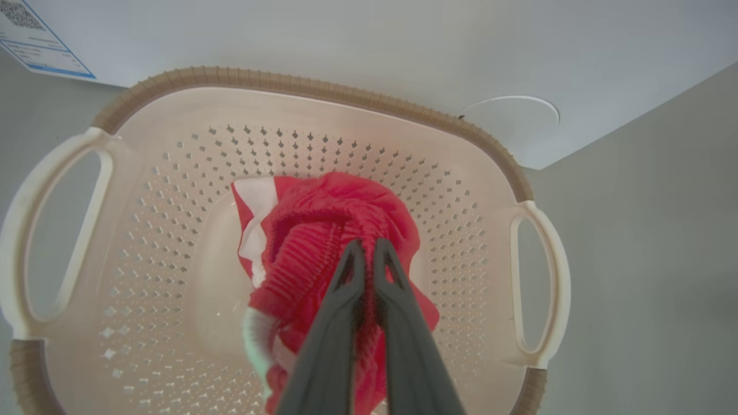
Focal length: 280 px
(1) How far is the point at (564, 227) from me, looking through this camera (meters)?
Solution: 0.390
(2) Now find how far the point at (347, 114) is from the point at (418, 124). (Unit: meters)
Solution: 0.055
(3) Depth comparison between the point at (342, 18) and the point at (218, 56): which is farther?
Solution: point at (218, 56)
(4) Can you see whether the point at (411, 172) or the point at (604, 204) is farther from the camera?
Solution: point at (604, 204)
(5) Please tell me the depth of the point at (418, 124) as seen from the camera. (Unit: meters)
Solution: 0.216
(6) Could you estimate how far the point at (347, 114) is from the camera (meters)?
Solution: 0.215
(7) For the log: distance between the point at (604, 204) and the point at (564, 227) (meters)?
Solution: 0.094
